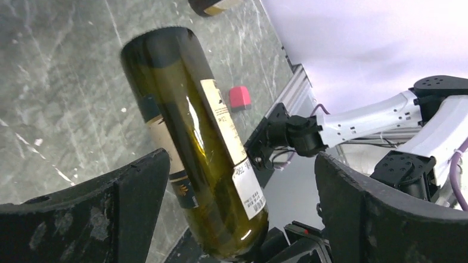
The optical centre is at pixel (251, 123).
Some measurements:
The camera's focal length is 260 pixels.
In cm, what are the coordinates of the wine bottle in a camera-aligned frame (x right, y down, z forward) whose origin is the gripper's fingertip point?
(-5.3, -2.3, 5.9)
